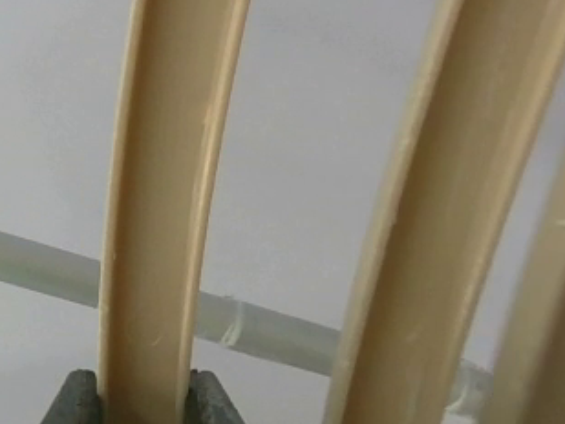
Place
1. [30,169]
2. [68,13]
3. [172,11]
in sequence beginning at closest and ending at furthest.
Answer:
[172,11], [68,13], [30,169]

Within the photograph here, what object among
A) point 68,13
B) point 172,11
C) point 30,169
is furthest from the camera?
point 30,169

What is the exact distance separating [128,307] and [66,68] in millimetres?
413

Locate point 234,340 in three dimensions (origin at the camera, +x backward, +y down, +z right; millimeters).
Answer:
(-343, 56, -21)

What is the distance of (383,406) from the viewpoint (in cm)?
11.9

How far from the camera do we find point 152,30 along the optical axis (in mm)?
113

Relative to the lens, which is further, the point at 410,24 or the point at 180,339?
the point at 410,24

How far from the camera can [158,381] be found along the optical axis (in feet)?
0.404

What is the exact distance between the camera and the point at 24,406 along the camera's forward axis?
0.678 meters

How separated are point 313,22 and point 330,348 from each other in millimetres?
231

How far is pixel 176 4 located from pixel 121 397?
0.197 ft

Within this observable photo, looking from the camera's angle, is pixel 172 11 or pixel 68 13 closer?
pixel 172 11

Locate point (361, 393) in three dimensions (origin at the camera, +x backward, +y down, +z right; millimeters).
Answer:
(-119, 27, 11)

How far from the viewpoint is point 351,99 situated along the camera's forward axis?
53.8cm

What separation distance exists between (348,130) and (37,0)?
218 millimetres

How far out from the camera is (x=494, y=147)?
111 mm

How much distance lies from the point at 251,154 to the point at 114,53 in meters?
0.116

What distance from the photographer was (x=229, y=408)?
11.8 centimetres

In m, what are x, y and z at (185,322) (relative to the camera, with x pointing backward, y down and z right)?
(-0.123, 0.017, -0.015)

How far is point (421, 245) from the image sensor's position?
11.4 centimetres

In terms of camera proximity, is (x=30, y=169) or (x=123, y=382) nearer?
(x=123, y=382)

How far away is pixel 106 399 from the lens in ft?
0.400
